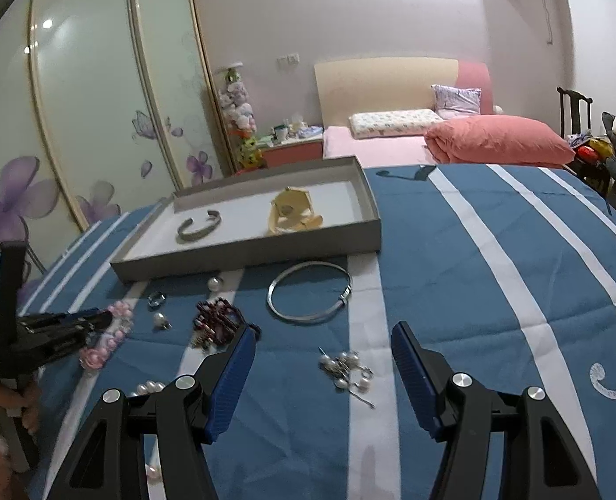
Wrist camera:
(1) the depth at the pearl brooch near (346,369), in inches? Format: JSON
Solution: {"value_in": 6.2}
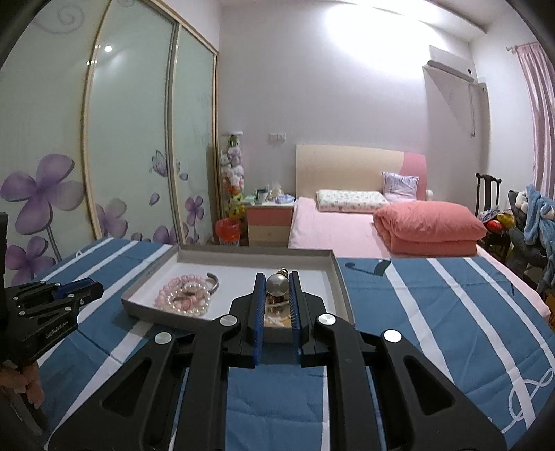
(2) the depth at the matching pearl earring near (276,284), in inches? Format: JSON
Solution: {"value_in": 5.0}
